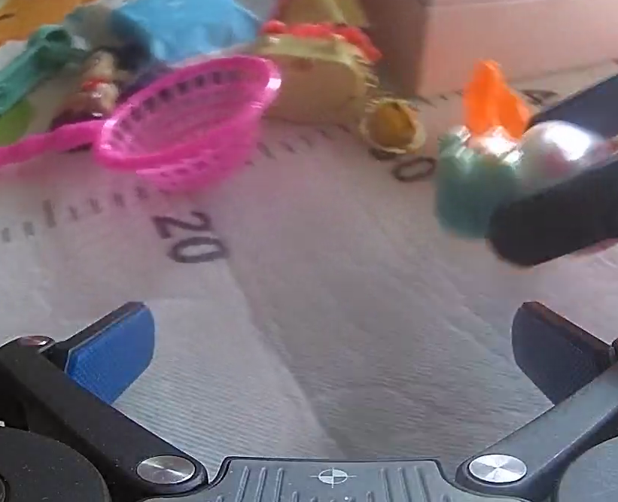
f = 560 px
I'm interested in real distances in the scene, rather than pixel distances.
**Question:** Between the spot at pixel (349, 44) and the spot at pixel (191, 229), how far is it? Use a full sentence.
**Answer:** As the crow flies, the spot at pixel (191, 229) to the spot at pixel (349, 44) is 111 millimeters.

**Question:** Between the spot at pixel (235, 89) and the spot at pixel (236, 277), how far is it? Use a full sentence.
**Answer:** As the crow flies, the spot at pixel (236, 277) to the spot at pixel (235, 89) is 91 millimeters.

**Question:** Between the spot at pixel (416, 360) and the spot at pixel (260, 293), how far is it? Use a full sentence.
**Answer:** As the crow flies, the spot at pixel (260, 293) to the spot at pixel (416, 360) is 59 millimeters.

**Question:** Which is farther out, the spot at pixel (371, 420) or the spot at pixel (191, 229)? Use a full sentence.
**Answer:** When the spot at pixel (371, 420) and the spot at pixel (191, 229) are compared by camera distance, the farther is the spot at pixel (191, 229).

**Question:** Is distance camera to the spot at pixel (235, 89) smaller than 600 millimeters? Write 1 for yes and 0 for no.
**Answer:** 1

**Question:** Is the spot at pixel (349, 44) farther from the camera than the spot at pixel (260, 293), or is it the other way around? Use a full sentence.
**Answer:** Between the spot at pixel (349, 44) and the spot at pixel (260, 293), the object deeper in the scene is the spot at pixel (349, 44).

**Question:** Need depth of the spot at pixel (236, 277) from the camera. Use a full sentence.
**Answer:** Relative to the camera, the spot at pixel (236, 277) sits at a depth of 203 millimeters.

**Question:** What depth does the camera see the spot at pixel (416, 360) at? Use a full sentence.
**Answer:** The distance from the camera to the spot at pixel (416, 360) is 178 millimeters.

